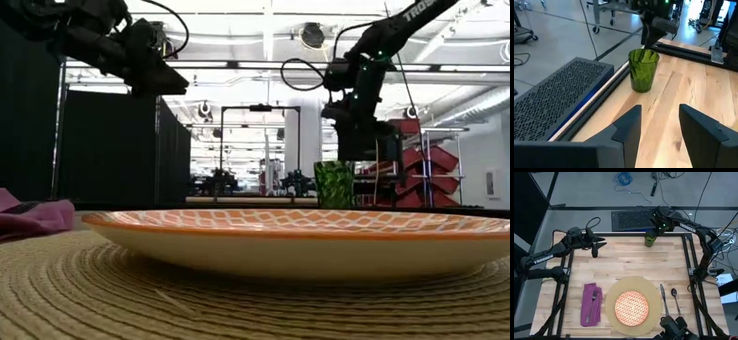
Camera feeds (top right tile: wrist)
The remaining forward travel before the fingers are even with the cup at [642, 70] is 32.4cm.
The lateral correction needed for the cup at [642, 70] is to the left.
